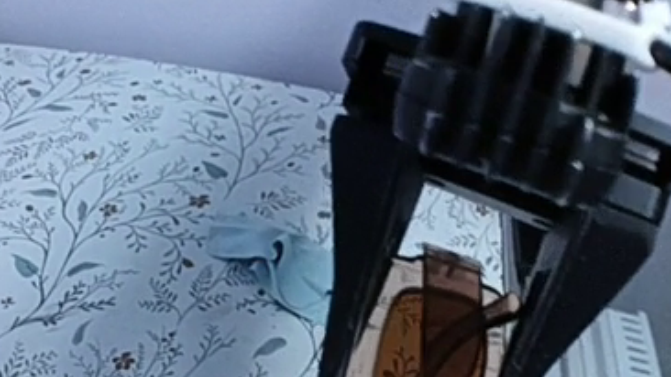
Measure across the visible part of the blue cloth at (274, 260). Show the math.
Physical size ≈ 4.6 cm
Edges: (261, 287), (289, 231)
Size in the image = √((289 - 261)² + (287 - 231)²) = 63 px
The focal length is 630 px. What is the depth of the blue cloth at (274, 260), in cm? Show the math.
Distance from the camera = focal length · physical size / size in the image = 630 · 4.6 / 63 = 46.0 cm
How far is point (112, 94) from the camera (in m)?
0.66
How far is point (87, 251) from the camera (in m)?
0.46
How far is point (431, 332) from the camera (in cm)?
17.0
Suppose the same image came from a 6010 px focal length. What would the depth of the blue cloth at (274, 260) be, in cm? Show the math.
Distance from the camera = focal length · physical size / size in the image = 6010 · 4.6 / 63 = 438.8 cm
